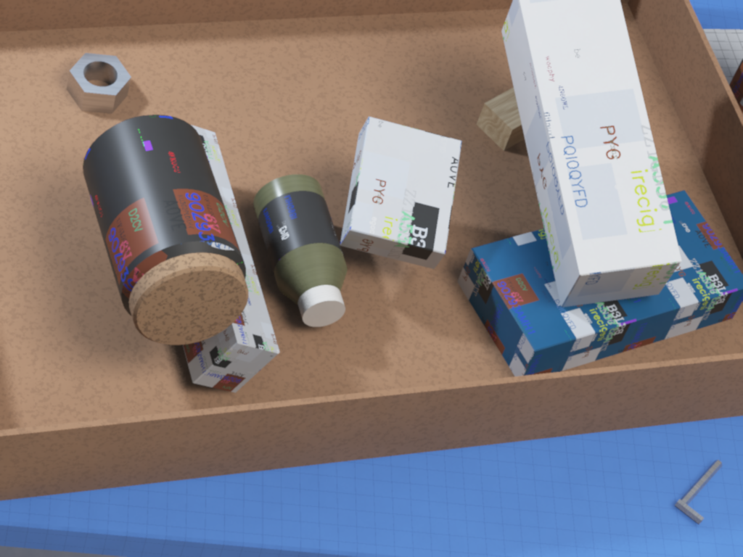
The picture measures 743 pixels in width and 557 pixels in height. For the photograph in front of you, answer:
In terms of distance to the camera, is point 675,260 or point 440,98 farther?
point 440,98

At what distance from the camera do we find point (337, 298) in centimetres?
151.3

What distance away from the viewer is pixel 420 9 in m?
1.751

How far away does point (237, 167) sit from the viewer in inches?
63.59

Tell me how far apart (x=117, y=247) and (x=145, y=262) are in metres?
0.032

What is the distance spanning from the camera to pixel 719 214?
1.692 metres

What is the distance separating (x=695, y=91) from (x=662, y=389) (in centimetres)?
29.9

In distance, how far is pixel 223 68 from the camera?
167.2cm

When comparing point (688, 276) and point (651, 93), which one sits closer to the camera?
point (688, 276)

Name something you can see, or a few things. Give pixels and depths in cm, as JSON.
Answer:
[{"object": "nut", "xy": [101, 72], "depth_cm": 163.0}, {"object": "box", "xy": [590, 149], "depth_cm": 152.1}]

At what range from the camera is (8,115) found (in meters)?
1.598

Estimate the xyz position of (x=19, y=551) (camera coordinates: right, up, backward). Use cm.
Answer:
(-37.1, -28.7, -235.7)

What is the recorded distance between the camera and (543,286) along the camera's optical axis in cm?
155.6

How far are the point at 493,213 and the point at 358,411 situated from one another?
265 mm

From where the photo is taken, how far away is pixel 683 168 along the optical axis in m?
1.713

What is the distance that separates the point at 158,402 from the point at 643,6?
1.839 feet

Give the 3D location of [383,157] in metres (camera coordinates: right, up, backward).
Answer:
(0.008, 0.083, -1.546)

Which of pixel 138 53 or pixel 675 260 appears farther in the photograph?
pixel 138 53
